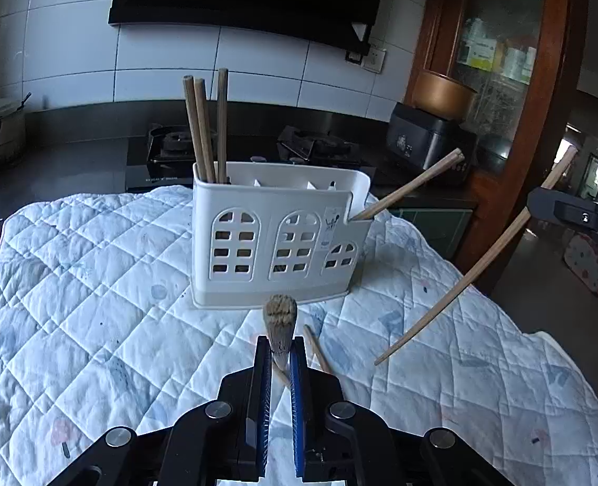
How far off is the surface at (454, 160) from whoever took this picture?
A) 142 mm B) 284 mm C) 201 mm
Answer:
B
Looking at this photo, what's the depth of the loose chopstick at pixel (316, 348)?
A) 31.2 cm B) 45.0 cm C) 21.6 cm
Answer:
A
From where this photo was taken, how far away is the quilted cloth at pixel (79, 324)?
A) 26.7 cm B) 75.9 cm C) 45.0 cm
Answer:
A
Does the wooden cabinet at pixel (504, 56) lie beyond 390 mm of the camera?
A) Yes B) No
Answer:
A
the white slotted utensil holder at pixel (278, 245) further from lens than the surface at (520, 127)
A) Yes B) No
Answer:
B
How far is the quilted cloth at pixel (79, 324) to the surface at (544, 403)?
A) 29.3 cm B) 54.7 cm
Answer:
B
